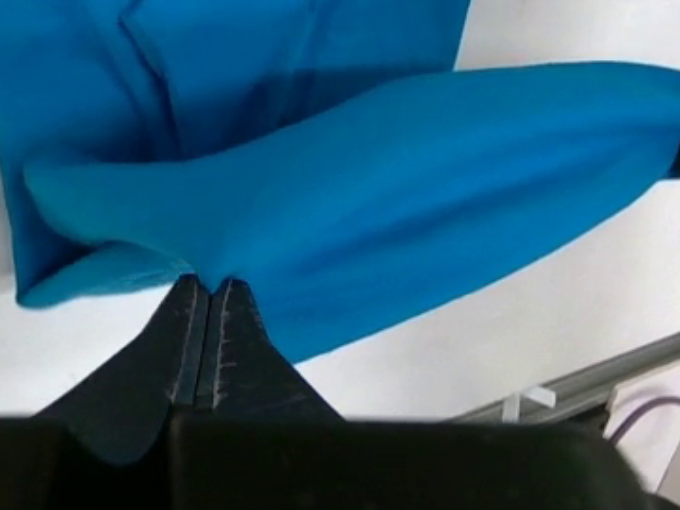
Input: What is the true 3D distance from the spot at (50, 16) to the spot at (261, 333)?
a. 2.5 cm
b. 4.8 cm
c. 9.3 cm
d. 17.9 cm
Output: d.
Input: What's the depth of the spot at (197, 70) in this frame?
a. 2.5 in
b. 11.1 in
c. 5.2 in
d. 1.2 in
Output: b.
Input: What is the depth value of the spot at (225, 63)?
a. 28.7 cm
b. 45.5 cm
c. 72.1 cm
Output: a.
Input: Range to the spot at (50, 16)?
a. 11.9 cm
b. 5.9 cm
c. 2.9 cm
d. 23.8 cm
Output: d.
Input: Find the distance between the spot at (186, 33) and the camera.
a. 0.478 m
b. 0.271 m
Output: b.
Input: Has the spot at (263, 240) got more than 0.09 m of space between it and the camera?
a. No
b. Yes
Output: b.
